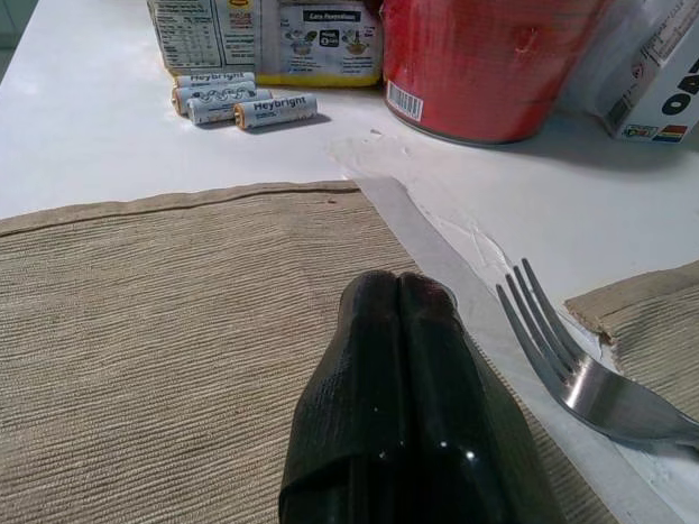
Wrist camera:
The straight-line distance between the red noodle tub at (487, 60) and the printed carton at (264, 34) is 13.5 cm.
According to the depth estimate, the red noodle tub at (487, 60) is 23.2 cm from the camera.
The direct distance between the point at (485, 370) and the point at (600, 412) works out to 9.1 cm.
